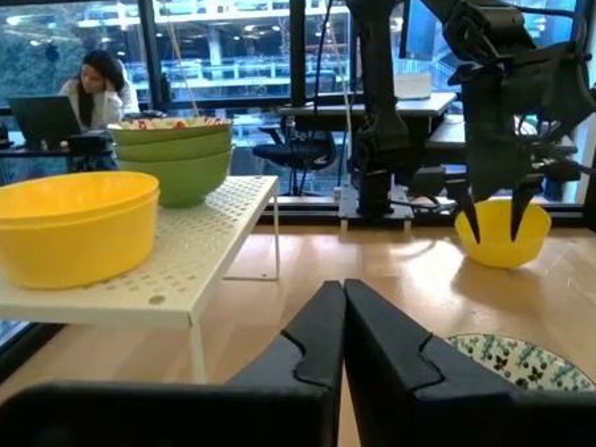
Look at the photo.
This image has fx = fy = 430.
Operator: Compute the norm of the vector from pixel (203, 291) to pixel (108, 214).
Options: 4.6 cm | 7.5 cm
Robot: 7.5 cm
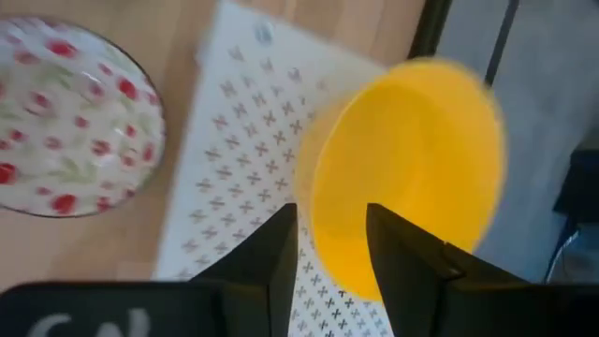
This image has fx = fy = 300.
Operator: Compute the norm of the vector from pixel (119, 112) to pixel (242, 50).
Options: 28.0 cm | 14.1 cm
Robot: 14.1 cm
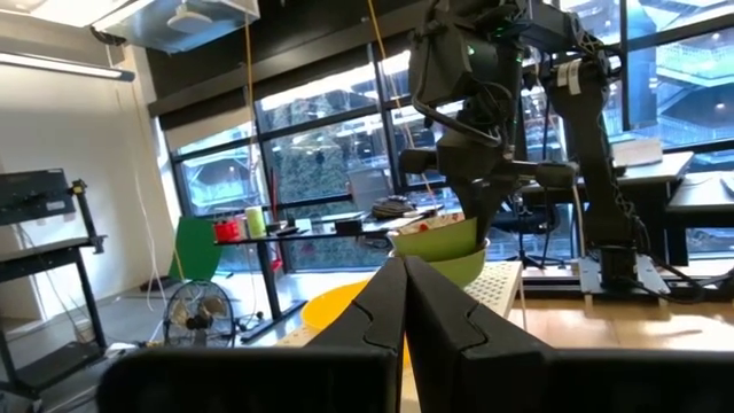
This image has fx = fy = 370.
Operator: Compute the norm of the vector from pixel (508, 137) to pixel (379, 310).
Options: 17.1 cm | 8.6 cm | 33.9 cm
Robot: 33.9 cm
